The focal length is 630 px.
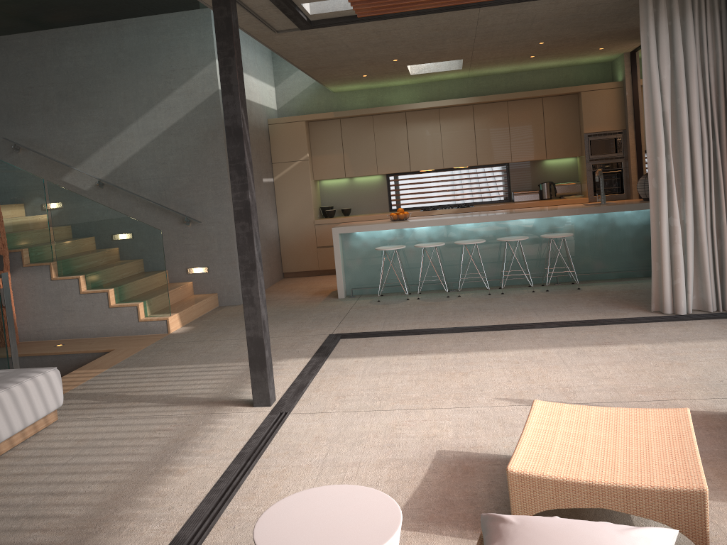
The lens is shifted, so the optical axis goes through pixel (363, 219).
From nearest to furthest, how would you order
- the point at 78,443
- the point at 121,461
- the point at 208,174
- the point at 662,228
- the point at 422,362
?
1. the point at 121,461
2. the point at 78,443
3. the point at 422,362
4. the point at 662,228
5. the point at 208,174

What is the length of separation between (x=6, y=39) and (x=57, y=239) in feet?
10.6

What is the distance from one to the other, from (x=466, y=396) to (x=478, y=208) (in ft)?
18.9

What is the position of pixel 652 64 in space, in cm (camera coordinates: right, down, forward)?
(256, -137, 556)

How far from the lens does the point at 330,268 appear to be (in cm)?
1000

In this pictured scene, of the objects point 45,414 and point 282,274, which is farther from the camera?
point 282,274

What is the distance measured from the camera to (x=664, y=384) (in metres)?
4.00

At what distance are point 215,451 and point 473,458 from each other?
1439 millimetres

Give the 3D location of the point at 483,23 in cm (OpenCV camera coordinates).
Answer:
(124, -202, 644)

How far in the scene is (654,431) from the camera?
271cm

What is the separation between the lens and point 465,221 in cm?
763

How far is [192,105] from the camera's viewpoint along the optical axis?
8.00 m

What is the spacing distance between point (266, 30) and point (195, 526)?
14.7 feet

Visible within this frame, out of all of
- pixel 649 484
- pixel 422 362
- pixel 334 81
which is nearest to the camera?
pixel 649 484

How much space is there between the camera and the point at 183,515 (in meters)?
2.86

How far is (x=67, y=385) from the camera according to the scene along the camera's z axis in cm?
512

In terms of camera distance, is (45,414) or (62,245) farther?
(62,245)

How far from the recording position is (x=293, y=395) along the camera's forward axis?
14.3 feet

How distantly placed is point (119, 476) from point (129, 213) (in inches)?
213

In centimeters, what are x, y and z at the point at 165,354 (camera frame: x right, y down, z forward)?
(-185, 126, 586)

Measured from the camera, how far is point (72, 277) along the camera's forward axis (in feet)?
22.5

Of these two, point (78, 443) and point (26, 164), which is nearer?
point (78, 443)

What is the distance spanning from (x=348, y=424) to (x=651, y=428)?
5.75 ft
